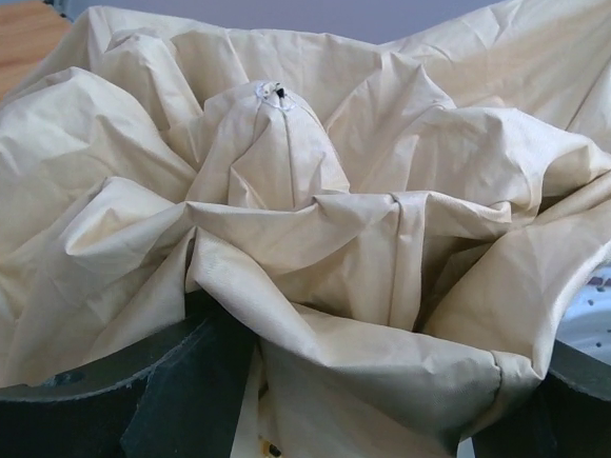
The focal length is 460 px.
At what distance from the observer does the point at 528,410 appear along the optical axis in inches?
3.11

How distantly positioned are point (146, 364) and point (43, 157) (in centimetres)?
7.7

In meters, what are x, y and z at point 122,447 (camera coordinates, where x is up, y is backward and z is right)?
(-0.032, -0.068, -0.026)

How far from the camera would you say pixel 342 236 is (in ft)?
0.343

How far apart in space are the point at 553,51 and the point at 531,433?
0.139m

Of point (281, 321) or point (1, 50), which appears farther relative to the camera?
point (1, 50)

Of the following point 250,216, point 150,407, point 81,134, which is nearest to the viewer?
point 150,407

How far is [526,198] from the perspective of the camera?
0.112 meters

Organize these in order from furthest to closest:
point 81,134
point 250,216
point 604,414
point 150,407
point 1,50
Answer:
point 1,50
point 81,134
point 250,216
point 150,407
point 604,414

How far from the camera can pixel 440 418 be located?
0.087 meters

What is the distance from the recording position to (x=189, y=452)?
0.305 ft

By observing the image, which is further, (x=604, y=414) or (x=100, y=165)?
(x=100, y=165)

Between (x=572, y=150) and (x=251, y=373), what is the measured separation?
111 millimetres

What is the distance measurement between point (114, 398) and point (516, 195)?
0.098 metres

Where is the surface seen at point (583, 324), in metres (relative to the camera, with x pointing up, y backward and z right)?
(-0.084, -0.369, 0.242)

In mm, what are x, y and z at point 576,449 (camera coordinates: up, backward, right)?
(-32, -62, 40)

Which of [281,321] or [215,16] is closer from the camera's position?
[281,321]

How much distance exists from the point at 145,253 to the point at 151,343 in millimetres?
24

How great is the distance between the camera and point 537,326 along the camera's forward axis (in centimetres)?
8.5

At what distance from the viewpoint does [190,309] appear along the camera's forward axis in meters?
0.116

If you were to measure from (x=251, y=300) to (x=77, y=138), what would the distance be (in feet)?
0.252

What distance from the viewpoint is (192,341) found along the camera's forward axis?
9.8cm

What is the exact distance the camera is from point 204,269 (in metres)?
0.100
